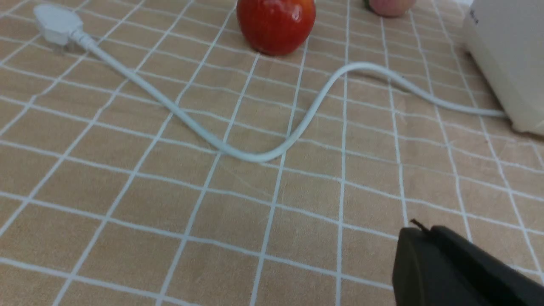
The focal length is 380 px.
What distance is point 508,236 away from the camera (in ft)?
0.947

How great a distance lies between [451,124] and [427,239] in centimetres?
31.6

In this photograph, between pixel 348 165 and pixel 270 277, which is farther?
pixel 348 165

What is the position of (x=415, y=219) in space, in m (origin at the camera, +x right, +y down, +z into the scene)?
(0.100, 0.044, 0.273)

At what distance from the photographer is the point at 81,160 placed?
23.9 cm

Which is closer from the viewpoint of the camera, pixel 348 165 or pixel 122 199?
pixel 122 199

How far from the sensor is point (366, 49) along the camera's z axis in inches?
17.96

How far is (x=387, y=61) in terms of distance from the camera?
1.463 feet

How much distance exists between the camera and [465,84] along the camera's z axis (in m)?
0.448

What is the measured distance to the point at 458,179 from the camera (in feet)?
1.061

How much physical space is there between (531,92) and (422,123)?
0.104 meters

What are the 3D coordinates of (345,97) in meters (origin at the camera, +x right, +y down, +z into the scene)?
(0.067, -0.058, 0.367)

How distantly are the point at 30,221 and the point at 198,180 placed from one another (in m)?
0.093

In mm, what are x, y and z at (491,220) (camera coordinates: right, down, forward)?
(166, 48, 297)

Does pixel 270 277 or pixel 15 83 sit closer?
pixel 270 277

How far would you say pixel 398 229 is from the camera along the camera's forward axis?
0.263m

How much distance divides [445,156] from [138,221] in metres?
0.263

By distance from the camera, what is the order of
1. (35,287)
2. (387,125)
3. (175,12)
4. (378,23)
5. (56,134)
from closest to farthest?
(35,287), (56,134), (387,125), (175,12), (378,23)

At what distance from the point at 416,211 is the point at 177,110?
0.192 m

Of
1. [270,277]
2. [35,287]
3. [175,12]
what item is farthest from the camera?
[175,12]

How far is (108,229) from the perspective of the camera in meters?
0.210

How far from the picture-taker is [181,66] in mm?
337

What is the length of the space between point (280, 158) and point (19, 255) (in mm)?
168
